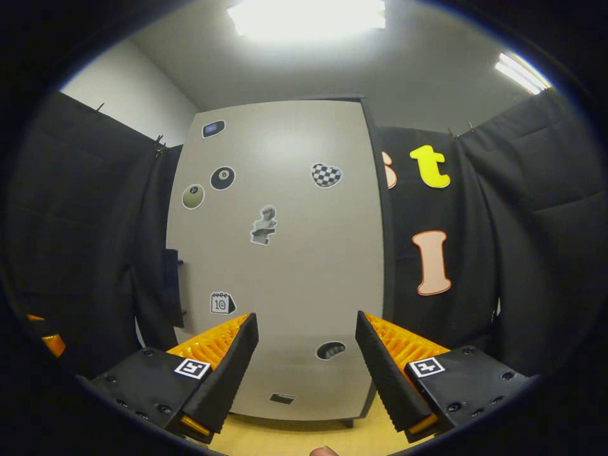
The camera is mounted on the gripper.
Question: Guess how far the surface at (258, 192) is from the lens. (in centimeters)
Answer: 31.4 cm from the camera.

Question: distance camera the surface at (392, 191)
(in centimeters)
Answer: Its depth is about 84.6 cm.

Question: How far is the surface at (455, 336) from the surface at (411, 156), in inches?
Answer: About 41.2 in, straight-line.

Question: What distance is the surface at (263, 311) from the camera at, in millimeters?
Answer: The surface at (263, 311) sits about 283 mm away.

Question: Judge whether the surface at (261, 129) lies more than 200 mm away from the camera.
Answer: Yes

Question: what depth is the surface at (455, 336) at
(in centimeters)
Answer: That's 60.1 cm.

